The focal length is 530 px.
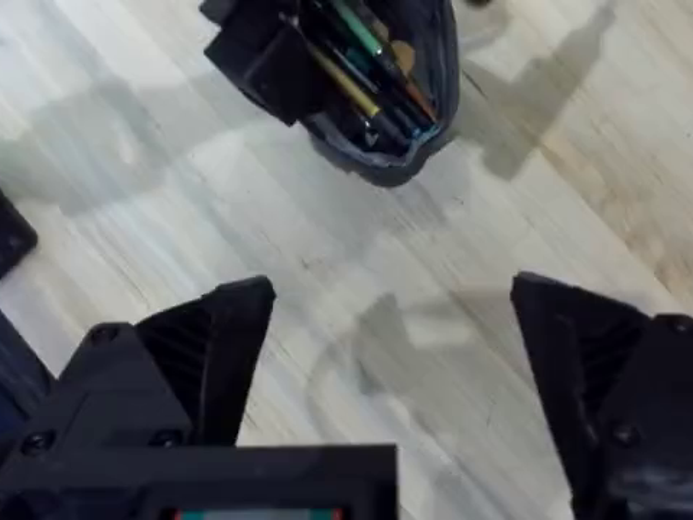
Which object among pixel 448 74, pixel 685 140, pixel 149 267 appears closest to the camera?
pixel 448 74

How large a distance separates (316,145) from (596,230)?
0.25 metres

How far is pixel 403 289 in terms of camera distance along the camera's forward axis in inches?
17.52

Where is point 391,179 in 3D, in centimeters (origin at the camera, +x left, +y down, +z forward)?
(-3.9, -6.8, 44.7)

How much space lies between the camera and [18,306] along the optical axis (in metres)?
0.50

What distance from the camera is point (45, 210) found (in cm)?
50.0

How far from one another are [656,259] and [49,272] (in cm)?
52.4

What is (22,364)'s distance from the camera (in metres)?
1.48

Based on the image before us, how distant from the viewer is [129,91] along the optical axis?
0.49 meters

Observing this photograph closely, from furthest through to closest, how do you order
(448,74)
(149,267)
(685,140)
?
(149,267) > (685,140) > (448,74)

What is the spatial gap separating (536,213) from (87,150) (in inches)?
15.74

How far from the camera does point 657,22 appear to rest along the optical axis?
16.20 inches

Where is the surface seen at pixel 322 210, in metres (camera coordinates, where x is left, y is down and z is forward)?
(0.020, -0.043, 0.457)

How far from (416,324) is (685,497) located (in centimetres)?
35.0

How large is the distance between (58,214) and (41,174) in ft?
0.13

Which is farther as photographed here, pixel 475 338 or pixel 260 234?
pixel 260 234

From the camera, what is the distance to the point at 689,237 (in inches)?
15.97

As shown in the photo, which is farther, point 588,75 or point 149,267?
point 149,267

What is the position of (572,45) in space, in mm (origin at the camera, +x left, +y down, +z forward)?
(-188, -179, 423)

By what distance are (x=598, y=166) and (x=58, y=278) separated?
0.48 metres

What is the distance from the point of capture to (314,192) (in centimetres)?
45.9

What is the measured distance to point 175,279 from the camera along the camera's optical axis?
18.86 inches

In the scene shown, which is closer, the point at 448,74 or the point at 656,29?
the point at 448,74
